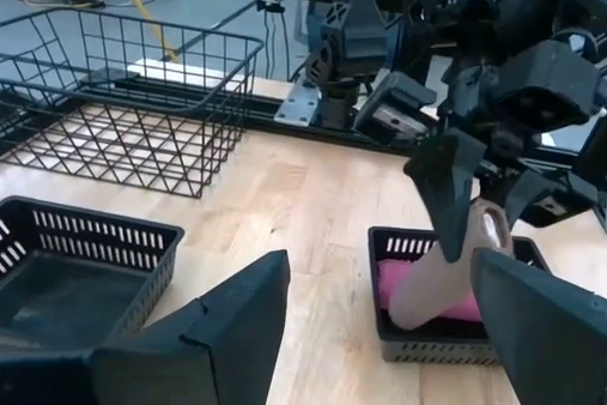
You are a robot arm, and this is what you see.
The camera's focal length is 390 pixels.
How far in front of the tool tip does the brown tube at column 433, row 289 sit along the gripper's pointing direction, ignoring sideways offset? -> about 115 mm
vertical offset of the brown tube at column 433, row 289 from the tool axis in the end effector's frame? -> down: 86 mm
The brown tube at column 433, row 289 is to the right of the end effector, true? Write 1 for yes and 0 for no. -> 1
